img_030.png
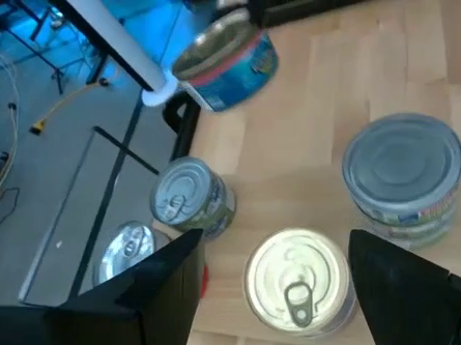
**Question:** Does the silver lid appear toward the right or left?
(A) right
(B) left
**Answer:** A

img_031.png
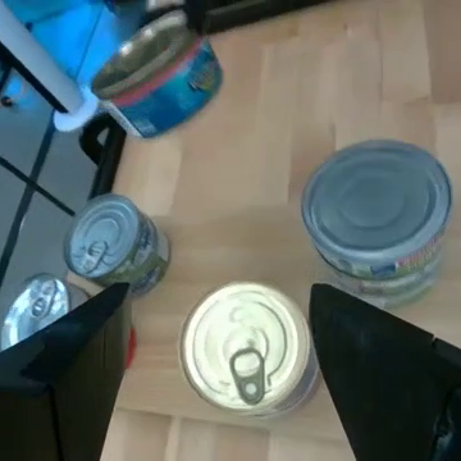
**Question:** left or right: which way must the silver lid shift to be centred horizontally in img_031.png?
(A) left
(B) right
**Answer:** A

